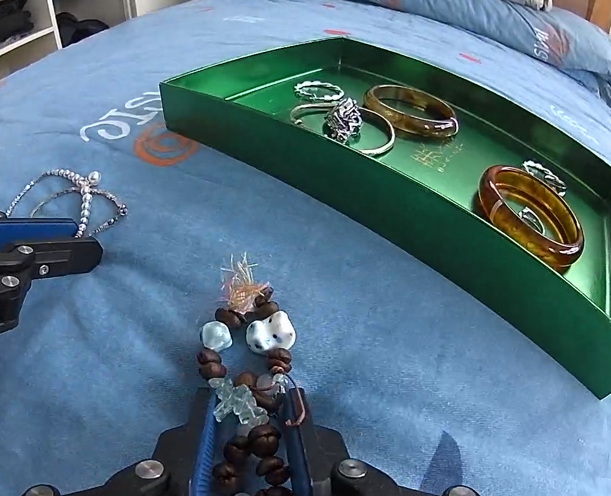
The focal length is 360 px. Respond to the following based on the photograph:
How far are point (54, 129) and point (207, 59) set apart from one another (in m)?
0.185

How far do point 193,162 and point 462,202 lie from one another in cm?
15.5

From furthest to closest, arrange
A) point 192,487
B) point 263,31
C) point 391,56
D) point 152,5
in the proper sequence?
point 152,5 → point 263,31 → point 391,56 → point 192,487

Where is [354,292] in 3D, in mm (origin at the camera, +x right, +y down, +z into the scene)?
(20, 17, 142)

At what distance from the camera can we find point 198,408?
9.0 centimetres

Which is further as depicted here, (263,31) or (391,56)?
(263,31)

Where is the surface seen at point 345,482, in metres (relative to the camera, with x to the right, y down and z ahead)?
(0.010, 0.049, 0.066)

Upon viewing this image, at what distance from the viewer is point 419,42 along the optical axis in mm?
549

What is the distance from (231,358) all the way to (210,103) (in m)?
0.143

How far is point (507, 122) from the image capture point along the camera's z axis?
0.278 meters

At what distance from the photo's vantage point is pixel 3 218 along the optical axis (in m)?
0.125

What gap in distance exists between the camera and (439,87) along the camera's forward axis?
0.999 ft

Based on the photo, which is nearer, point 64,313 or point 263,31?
point 64,313

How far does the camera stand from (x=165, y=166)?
19.5 centimetres

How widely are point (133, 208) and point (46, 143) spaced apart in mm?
139

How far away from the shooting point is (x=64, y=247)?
0.132 metres

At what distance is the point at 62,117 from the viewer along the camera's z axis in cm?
25.6

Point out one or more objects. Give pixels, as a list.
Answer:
- brown bead bracelet (251,385)
